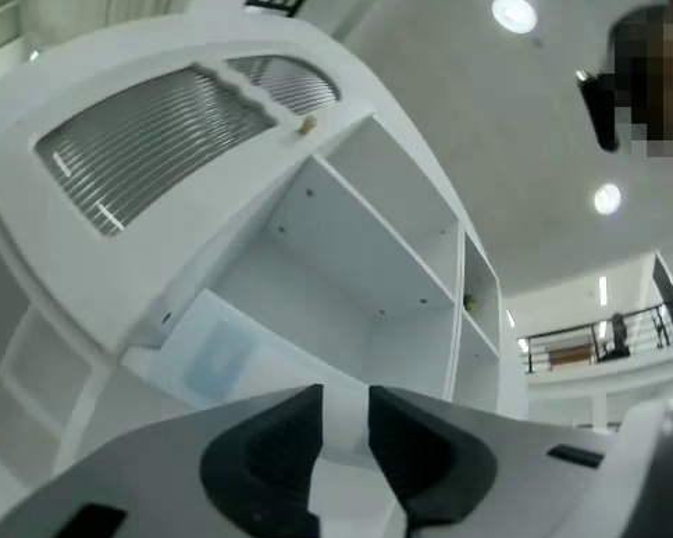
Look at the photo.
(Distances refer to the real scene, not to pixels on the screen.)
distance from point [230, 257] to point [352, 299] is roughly 30.2 cm
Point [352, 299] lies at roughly 51.3 cm from the camera.
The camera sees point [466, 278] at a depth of 65.8 cm.
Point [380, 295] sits 45.6 cm from the camera.
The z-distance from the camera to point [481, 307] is 59.2 cm.
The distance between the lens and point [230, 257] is 31.6 cm.
